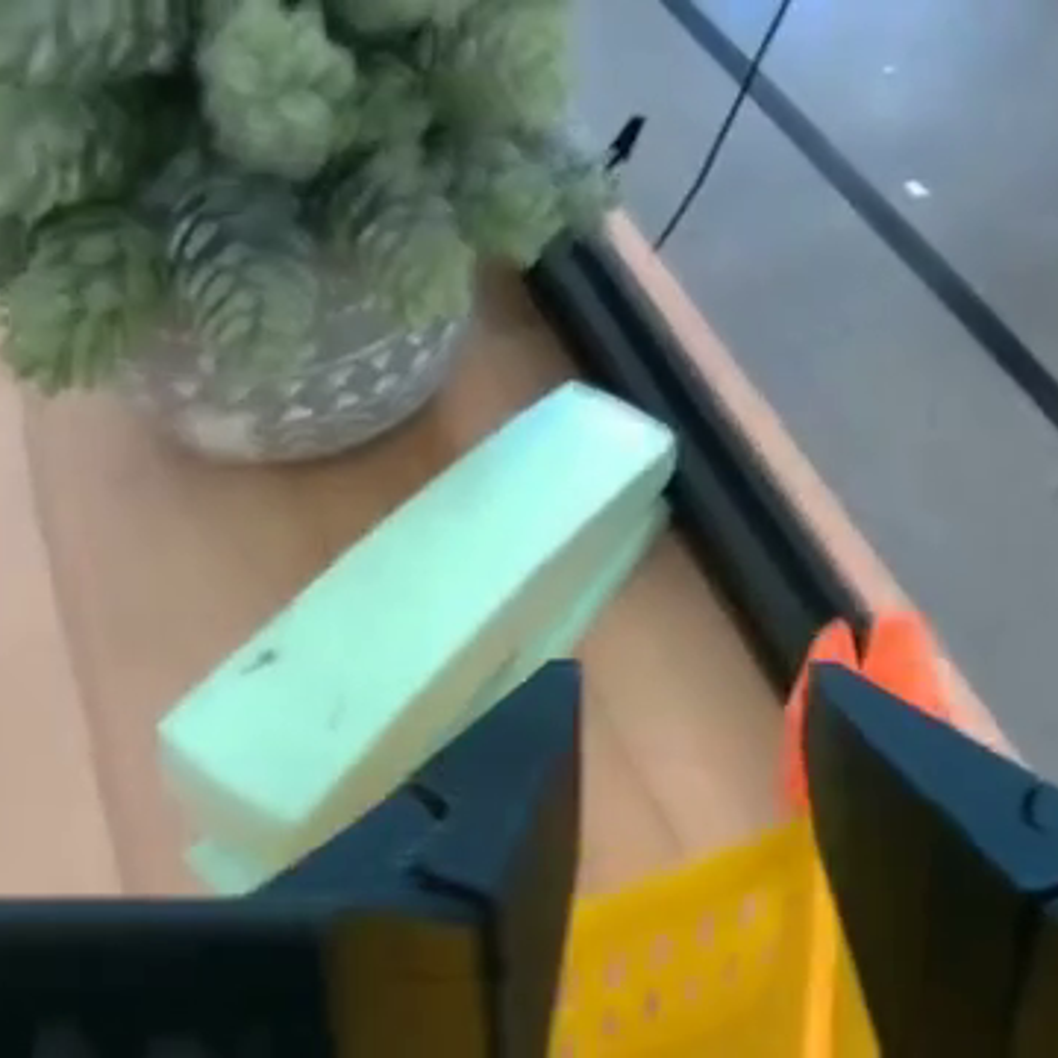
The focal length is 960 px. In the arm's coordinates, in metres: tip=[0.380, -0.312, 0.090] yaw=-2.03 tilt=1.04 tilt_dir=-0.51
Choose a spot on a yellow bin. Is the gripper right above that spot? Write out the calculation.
Yellow bin: at (709, 971)
Where the gripper would land: (629, 923)
Error right in the picture ≈ 0.008 m
Error up in the picture ≈ -0.017 m
Picture right, in the arm's axes = (cos(yaw), sin(yaw)) = (cos(-2.03), sin(-2.03)) = (-0.443, -0.896)
Picture up, in the arm's axes = (-sin(yaw), cos(yaw)) = (0.896, -0.443)
Move = error right × picture right + error up × picture up = 0.008 × (-0.443, -0.896) + (-0.017) × (0.896, -0.443) = (-0.019, 0.000) m
Goal = tip + move = (0.380, -0.312) + (-0.019, 0.000) = (0.361, -0.312) m
Length of the move = √((-0.019)² + 0.000²) = 0.019 m
Lined up (within 0.02 m)? 0.019 < 0.02, so yes
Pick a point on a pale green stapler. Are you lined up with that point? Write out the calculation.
Pale green stapler: at (459, 598)
Where the gripper would land: (629, 923)
Error right in the picture ≈ -0.032 m
Error up in the picture ≈ 0.036 m
Picture right, in the arm's axes = (cos(yaw), sin(yaw)) = (cos(-2.03), sin(-2.03)) = (-0.443, -0.896)
Picture up, in the arm's axes = (-sin(yaw), cos(yaw)) = (0.896, -0.443)
Move = error right × picture right + error up × picture up = -0.032 × (-0.443, -0.896) + 0.036 × (0.896, -0.443) = (0.046, 0.013) m
Goal = tip + move = (0.380, -0.312) + (0.046, 0.013) = (0.426, -0.299) m
Length of the move = √(0.046² + 0.013²) = 0.048 m
Lined up (within 0.02 m)? 0.048 ≥ 0.02, so no
